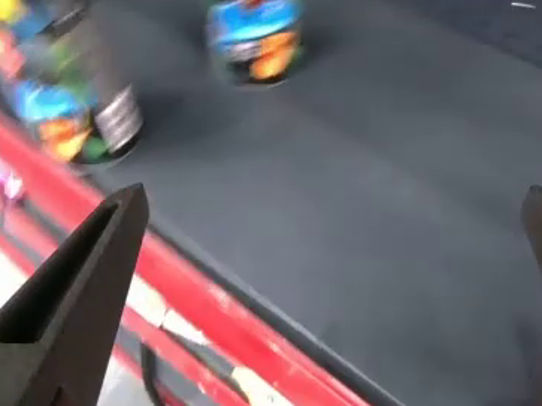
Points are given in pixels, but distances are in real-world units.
How much is the distance from pixel (202, 114) to pixel (447, 106)? -> Roughly 0.175 m.
What's the depth of pixel (202, 114) in this frame? -> Roughly 0.353 m.
How far away does pixel (302, 300) sit from the point where this was shot? -> Roughly 0.266 m.
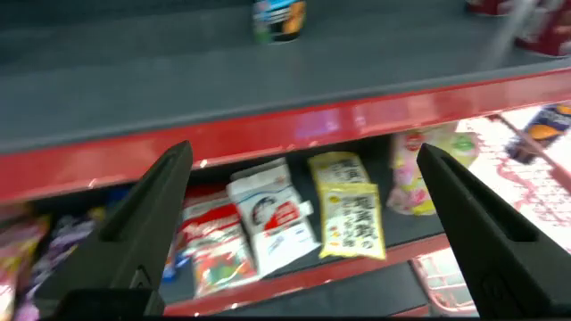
How much is the distance from pixel (188, 68) to pixel (305, 245)? -> Roughly 0.418 m.
What's the depth of pixel (305, 245) in this frame? -> Roughly 0.609 m.
How far away does pixel (540, 121) sit from the point where this was shot? -> Roughly 0.605 m.
